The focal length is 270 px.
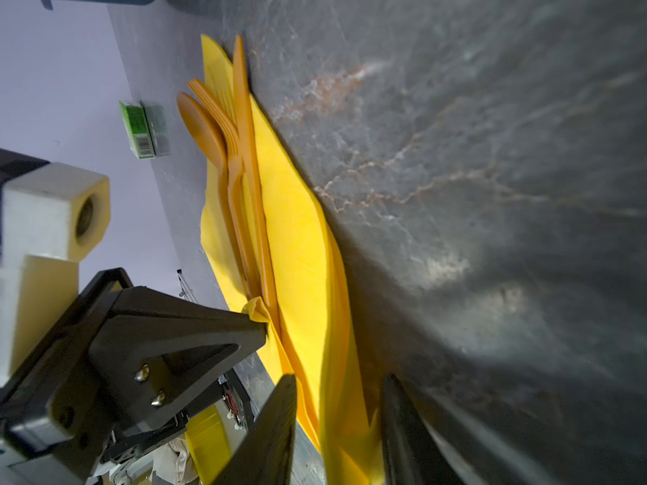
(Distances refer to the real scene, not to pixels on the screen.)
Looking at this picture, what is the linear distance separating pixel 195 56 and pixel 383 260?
0.583ft

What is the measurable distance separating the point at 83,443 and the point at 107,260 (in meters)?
0.564

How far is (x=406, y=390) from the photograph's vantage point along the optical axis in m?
0.096

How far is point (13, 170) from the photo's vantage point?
0.110m

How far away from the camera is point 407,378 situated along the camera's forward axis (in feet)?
0.308

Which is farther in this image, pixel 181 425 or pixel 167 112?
pixel 181 425

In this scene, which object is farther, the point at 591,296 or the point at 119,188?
the point at 119,188

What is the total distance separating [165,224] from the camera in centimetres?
62.0

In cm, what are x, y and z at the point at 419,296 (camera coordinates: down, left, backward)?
(1.5, -2.9, -7.9)

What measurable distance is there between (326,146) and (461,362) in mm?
75

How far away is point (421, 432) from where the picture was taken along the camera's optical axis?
6.7cm

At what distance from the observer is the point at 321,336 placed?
12.4 cm

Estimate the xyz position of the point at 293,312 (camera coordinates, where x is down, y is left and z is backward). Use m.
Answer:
(0.033, 0.015, -0.142)

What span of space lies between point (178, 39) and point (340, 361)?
8.92 inches

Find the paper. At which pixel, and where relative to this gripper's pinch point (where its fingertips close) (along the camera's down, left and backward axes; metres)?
(302, 251), offset (-0.044, 0.013, -0.026)

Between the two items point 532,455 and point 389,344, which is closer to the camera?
point 532,455

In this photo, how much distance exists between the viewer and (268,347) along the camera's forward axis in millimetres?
184

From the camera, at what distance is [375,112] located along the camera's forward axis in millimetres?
73
